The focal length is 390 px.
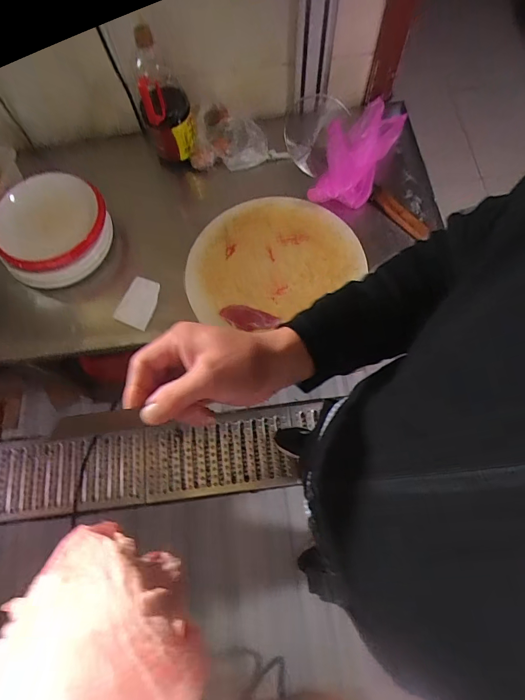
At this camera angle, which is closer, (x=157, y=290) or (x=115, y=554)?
(x=115, y=554)

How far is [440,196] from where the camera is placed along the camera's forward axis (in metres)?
1.329

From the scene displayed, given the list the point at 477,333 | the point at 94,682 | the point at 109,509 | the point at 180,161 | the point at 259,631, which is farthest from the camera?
the point at 109,509

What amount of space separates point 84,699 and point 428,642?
21.1cm

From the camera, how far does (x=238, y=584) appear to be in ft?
4.367

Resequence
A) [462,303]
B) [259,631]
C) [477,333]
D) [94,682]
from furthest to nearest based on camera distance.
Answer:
[259,631]
[462,303]
[477,333]
[94,682]

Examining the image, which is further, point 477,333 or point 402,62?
point 402,62

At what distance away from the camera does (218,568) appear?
1349 millimetres

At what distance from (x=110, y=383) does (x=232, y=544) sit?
69.6 cm

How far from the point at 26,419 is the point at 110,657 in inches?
60.62

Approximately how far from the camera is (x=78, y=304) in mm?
907

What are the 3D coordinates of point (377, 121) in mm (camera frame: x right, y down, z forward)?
(253, -505, 870)

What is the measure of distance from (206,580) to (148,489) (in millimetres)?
371

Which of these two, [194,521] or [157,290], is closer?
[157,290]

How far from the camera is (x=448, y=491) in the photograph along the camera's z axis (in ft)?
0.876

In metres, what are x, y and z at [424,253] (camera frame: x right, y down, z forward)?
(0.164, -0.097, 0.397)

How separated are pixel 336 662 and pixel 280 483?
547 mm

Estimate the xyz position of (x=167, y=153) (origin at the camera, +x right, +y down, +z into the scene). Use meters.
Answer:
(-0.218, -0.451, 0.907)

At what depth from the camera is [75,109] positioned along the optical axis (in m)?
0.901

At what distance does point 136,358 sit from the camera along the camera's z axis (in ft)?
1.089

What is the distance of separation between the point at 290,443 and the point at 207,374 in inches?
46.12

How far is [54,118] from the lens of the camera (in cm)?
93.1

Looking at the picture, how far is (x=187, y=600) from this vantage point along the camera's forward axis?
1.303 m
